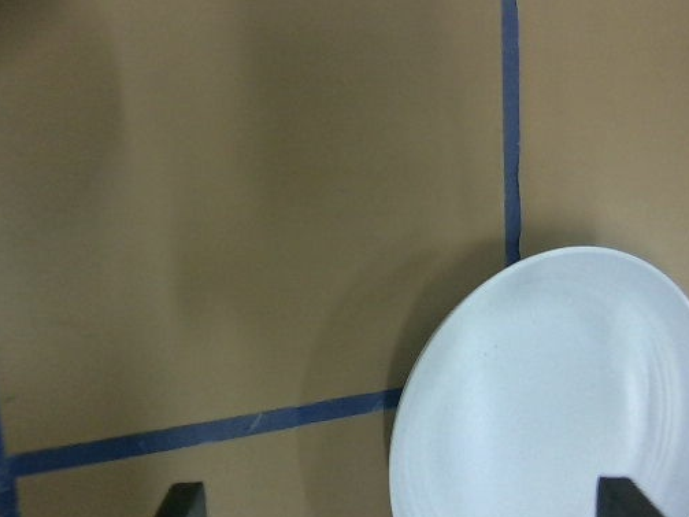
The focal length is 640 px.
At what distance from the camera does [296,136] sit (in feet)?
0.91

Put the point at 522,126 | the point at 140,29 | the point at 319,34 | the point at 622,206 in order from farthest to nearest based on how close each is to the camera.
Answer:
the point at 622,206 → the point at 522,126 → the point at 319,34 → the point at 140,29

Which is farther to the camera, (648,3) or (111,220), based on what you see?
(648,3)

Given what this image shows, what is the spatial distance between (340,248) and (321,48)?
88 mm

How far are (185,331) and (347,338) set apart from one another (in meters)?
0.07

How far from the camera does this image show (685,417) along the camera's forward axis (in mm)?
351

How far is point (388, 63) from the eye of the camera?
289 mm

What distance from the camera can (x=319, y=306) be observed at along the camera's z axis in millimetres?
289

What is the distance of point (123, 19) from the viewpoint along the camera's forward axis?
249mm

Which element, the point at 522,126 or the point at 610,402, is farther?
the point at 610,402

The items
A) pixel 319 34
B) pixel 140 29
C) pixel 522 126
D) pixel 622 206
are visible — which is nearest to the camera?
pixel 140 29

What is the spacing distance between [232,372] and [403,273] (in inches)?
3.60

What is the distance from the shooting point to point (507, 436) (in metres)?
0.33

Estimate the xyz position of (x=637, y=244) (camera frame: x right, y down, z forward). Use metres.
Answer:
(0.162, -0.008, 0.350)

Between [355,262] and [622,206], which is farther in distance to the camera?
[622,206]

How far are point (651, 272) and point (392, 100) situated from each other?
0.16 metres

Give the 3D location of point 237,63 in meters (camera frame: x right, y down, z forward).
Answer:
(-0.044, -0.081, 0.266)

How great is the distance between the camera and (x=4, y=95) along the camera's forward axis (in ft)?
0.78

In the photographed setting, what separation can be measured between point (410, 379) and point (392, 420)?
0.04m

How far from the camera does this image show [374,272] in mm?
297

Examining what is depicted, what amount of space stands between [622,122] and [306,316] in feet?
0.65

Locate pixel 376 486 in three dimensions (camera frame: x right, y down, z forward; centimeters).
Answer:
(1.5, 11.1, 30.8)

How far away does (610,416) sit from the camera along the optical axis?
0.35m
